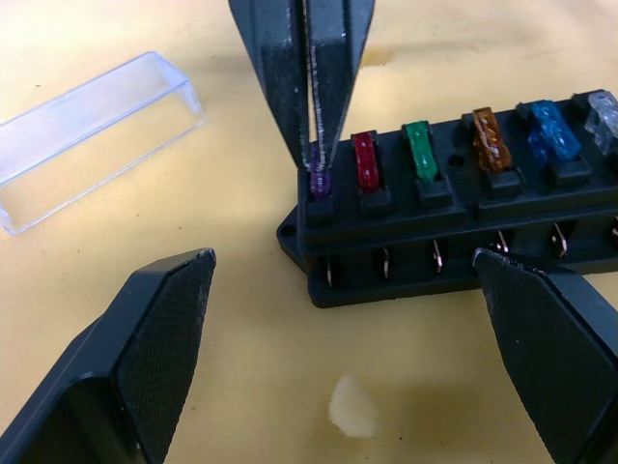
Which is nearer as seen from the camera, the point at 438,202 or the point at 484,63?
the point at 438,202

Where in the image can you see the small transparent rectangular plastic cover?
[92,135]

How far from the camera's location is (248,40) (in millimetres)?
83

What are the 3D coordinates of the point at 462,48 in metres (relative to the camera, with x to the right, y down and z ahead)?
(0.074, -0.088, 0.182)

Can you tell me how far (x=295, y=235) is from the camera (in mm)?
126

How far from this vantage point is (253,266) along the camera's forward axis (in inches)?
4.95

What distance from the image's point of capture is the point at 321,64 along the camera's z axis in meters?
0.082

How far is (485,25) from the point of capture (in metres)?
0.190

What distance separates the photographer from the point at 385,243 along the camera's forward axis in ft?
0.333

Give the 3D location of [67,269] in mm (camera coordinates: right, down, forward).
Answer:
(-86, 13, 135)

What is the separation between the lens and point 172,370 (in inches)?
2.80

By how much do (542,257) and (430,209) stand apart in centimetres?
4.0

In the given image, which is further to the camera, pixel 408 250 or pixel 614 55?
pixel 614 55

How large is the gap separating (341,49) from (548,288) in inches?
2.47

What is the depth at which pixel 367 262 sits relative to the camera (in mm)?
109

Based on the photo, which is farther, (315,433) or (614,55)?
(614,55)

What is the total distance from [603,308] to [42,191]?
0.191m
